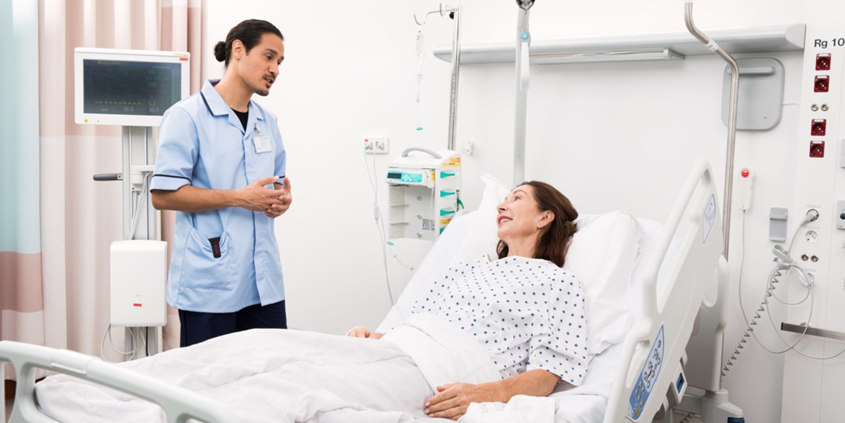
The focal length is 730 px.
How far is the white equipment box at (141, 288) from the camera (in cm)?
251.2
